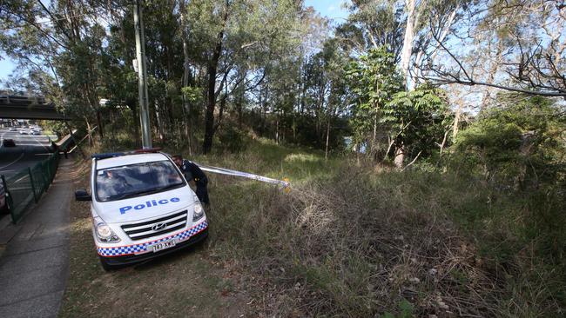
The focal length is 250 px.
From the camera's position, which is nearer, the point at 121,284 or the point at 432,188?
the point at 121,284

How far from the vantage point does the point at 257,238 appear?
4.25 m

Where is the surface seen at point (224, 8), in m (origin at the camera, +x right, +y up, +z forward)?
(-2.46, 6.32, 10.30)

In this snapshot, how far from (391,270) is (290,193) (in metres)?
2.67

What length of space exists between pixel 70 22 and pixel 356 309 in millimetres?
19151

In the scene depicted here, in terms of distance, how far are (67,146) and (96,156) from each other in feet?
107

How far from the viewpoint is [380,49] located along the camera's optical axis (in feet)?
34.9

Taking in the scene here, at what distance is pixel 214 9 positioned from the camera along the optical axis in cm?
1016

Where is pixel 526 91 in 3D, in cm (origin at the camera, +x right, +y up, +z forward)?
(209, 58, 212)

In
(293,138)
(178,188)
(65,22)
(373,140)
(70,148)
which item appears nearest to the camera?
(178,188)

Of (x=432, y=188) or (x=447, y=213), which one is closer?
(x=447, y=213)

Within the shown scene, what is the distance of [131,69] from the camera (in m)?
10.9

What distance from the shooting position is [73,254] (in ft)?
16.1

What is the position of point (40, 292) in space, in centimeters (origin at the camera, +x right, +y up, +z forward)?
(-366, -201, 371)

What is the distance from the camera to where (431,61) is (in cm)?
276

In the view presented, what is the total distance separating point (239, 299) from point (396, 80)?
10991 mm

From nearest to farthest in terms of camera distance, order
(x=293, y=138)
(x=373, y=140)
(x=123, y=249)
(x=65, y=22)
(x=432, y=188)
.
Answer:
(x=123, y=249) < (x=432, y=188) < (x=373, y=140) < (x=65, y=22) < (x=293, y=138)

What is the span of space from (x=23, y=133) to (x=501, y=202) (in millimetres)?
92899

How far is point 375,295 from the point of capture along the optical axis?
278 centimetres

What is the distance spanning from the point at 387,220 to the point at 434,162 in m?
7.39

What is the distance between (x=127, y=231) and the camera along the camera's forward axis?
11.9 feet

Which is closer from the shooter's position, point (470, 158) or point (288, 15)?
point (470, 158)

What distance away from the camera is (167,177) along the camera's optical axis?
480 centimetres
